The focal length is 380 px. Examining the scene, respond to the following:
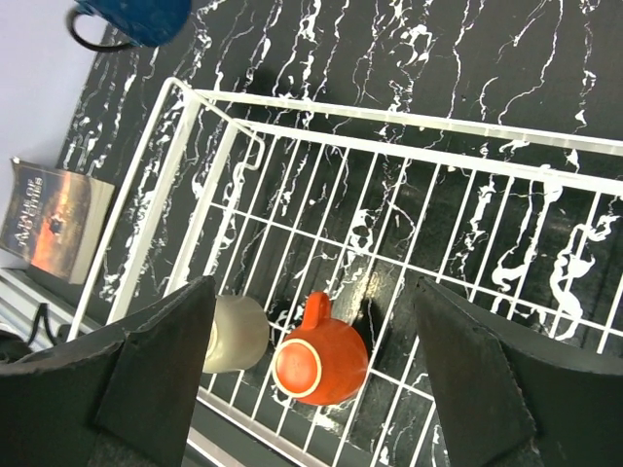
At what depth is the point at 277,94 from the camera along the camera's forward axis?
0.432m

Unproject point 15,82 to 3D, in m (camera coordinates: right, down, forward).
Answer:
(-0.453, -0.235, 0.569)

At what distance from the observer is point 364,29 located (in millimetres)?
398

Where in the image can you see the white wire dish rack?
(389,121)

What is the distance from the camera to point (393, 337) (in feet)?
1.080

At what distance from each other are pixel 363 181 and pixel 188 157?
0.238 m

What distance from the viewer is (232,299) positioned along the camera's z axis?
1.057 ft

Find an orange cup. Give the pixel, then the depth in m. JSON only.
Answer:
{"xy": [321, 363], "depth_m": 0.248}

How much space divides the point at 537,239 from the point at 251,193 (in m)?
0.281

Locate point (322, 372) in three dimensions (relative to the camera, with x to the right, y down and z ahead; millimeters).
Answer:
(5, 87, 247)

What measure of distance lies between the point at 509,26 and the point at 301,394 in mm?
351

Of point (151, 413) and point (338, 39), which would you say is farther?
point (338, 39)

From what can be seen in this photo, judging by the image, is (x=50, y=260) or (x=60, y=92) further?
(x=60, y=92)

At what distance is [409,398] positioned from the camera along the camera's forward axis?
0.315 meters

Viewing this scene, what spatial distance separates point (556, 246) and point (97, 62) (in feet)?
2.253

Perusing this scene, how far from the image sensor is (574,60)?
30.5 cm

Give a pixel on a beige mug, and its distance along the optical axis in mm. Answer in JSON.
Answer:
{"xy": [238, 334], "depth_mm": 298}

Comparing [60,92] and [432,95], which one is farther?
[60,92]

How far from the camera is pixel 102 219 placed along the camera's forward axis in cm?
52.3

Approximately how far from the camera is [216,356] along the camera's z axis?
0.290 m
